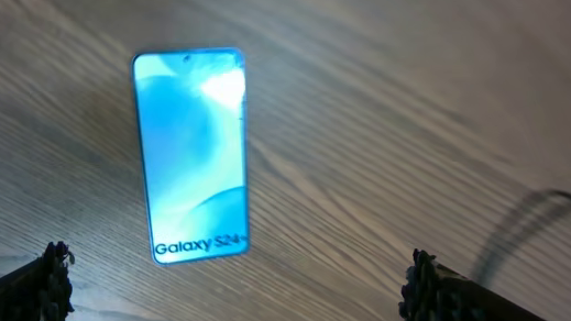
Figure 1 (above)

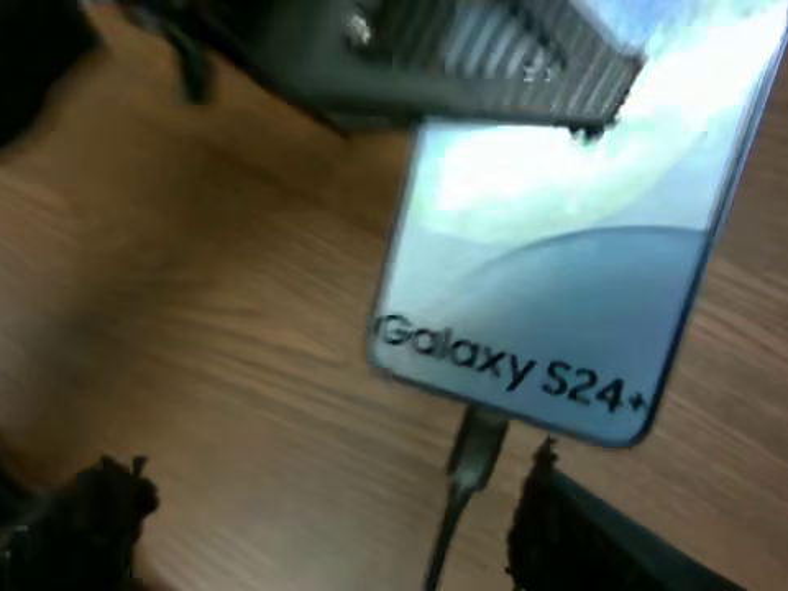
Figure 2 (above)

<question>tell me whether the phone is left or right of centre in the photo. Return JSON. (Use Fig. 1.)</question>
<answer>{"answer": "left"}</answer>
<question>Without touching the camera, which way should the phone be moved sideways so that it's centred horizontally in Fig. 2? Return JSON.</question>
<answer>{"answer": "left"}</answer>
